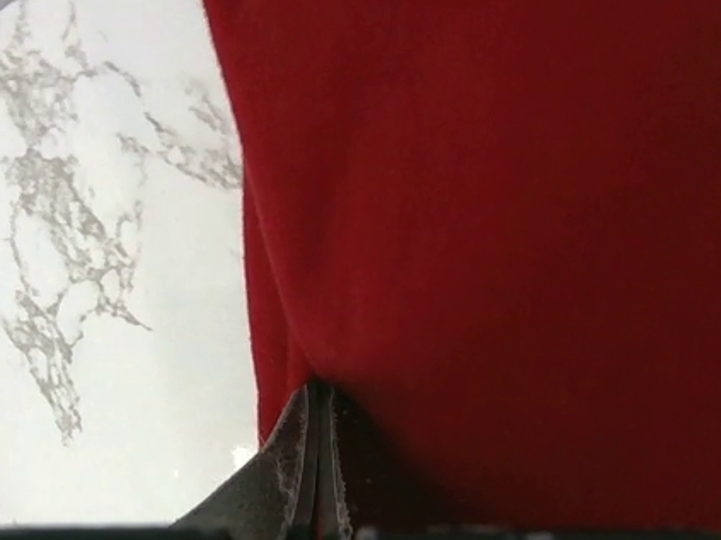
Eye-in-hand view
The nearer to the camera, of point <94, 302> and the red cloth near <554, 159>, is the red cloth near <554, 159>.
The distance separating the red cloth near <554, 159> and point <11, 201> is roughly 176 mm.
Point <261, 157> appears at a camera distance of 139 mm.
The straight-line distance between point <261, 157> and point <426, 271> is 43 mm.
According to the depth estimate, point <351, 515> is 78 mm from the camera.
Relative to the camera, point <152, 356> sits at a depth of 188 mm.
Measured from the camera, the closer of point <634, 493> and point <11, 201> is point <634, 493>.
